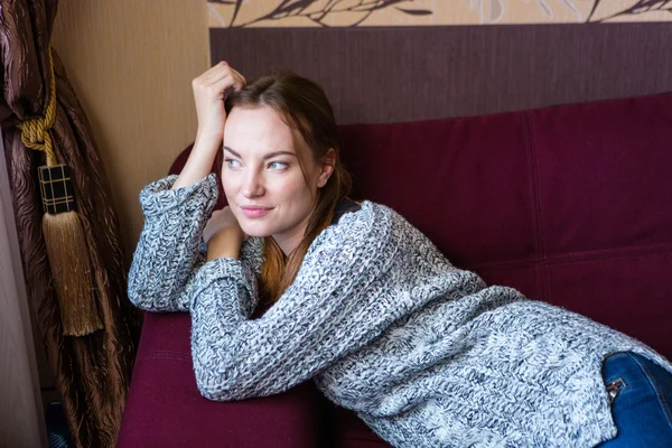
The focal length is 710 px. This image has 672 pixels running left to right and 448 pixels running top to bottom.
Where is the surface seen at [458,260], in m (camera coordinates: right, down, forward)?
(0.28, 0.08, 1.60)

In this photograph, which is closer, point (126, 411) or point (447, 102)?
point (126, 411)

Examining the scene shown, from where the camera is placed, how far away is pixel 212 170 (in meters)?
1.61

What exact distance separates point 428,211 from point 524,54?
60 cm

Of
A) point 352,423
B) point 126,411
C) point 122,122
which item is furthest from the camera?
point 122,122

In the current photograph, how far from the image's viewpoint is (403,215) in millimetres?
1602

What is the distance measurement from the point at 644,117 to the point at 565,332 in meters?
0.69

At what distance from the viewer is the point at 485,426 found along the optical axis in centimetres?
124

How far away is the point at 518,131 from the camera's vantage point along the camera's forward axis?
1.64m

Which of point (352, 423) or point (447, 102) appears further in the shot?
point (447, 102)

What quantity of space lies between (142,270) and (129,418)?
33cm

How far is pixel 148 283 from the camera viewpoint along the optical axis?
138 cm

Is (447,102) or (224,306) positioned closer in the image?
(224,306)

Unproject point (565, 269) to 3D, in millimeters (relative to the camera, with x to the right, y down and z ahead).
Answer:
(527, 104, 1622)

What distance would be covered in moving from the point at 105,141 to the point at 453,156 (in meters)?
0.89

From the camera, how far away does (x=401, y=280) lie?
130 cm

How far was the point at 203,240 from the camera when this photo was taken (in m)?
1.50

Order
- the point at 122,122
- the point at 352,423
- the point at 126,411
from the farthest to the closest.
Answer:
1. the point at 122,122
2. the point at 352,423
3. the point at 126,411

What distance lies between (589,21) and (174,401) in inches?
57.3

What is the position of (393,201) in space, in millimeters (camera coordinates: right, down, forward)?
(131, -52, 1600)

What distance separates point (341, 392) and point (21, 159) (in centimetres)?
88

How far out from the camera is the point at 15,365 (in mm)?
1619

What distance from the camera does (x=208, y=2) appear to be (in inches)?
69.1
